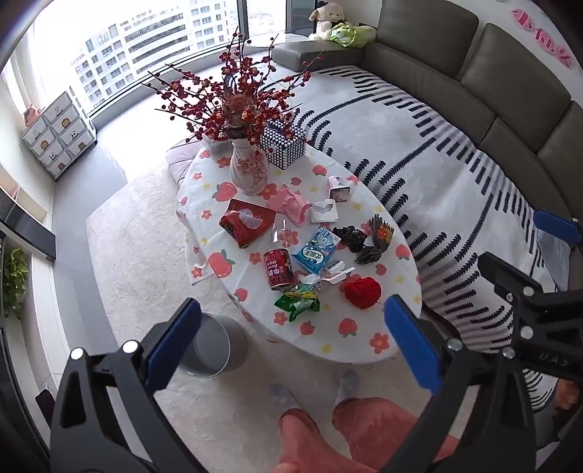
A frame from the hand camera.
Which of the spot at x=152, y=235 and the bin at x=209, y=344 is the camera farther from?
The spot at x=152, y=235, it's more distant.
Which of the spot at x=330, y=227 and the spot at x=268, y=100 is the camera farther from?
The spot at x=330, y=227, it's more distant.
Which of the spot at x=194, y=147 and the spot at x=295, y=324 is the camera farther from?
The spot at x=194, y=147, it's more distant.
